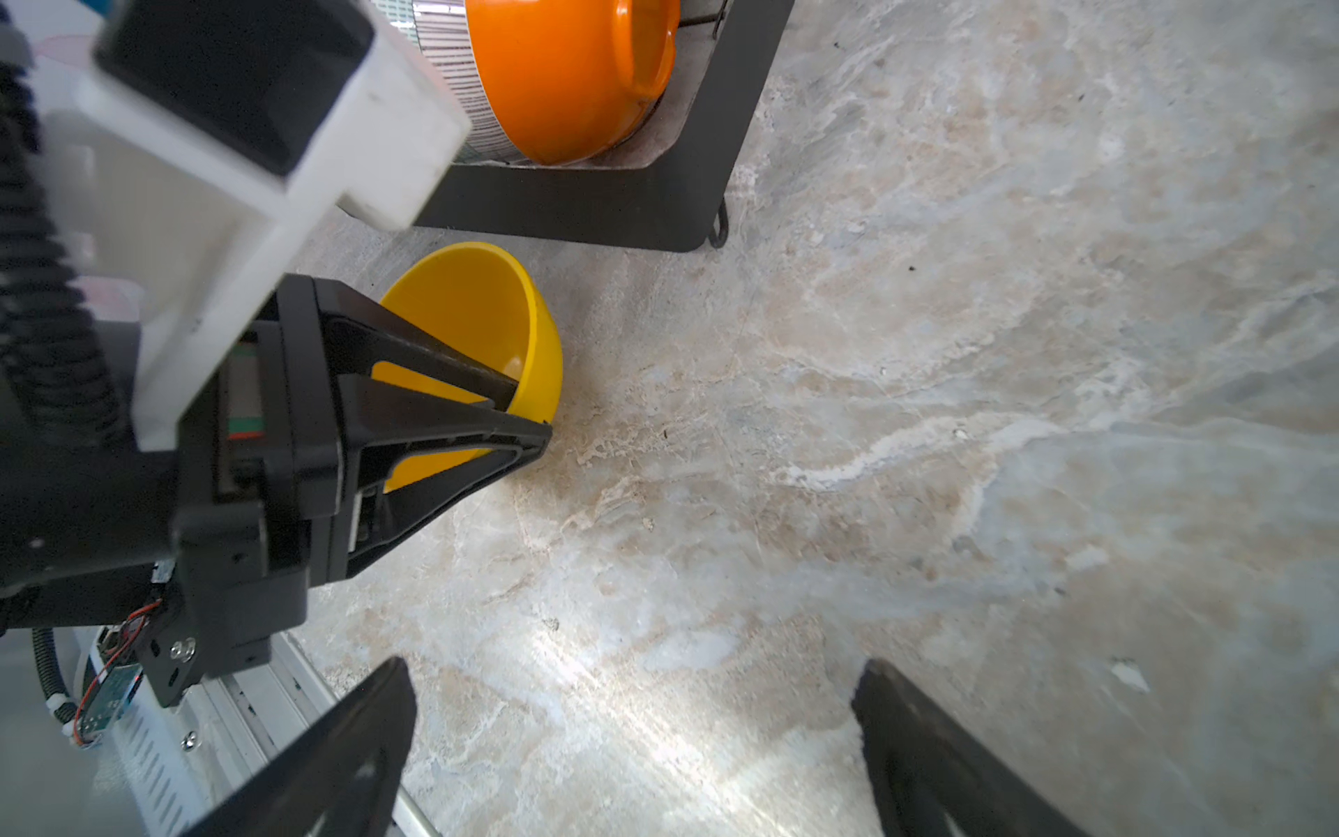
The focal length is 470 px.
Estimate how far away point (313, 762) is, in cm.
6.3
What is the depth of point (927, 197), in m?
0.198
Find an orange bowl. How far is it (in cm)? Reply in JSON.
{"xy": [574, 62], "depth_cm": 20.0}
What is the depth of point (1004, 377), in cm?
16.8
